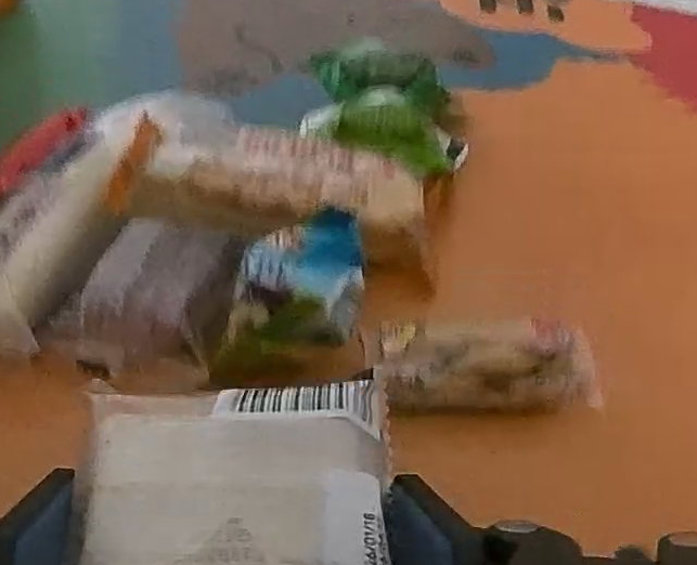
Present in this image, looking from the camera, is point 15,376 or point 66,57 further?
point 66,57

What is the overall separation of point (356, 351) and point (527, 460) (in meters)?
0.053

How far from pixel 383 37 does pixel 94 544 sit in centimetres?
33.6

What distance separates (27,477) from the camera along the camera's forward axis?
0.629 ft

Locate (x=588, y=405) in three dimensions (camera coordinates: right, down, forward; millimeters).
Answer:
(67, 33, 215)

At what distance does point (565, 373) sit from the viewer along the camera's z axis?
0.679 feet

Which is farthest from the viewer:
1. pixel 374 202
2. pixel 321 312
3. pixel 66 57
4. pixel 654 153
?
pixel 66 57

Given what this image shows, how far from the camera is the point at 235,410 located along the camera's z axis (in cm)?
13.7

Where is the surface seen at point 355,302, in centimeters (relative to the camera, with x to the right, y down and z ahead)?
(0.2, 0.5, 20.9)

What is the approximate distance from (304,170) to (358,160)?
0.019 meters

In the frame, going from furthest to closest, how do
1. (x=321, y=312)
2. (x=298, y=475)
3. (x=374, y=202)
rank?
(x=374, y=202)
(x=321, y=312)
(x=298, y=475)

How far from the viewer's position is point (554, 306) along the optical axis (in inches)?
9.69

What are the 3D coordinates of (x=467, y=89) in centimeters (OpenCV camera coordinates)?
(5.5, -8.7, 35.6)

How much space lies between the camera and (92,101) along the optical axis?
13.78 inches

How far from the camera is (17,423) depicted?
0.676ft

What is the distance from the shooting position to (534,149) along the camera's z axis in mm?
317

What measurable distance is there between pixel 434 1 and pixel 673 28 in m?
0.142

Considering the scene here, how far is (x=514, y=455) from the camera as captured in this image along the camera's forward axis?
0.663 ft

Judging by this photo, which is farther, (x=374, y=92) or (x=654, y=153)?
(x=654, y=153)

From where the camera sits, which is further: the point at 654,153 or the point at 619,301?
the point at 654,153

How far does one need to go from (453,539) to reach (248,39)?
345mm

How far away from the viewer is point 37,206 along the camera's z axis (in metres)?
0.234

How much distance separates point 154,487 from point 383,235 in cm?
13.3
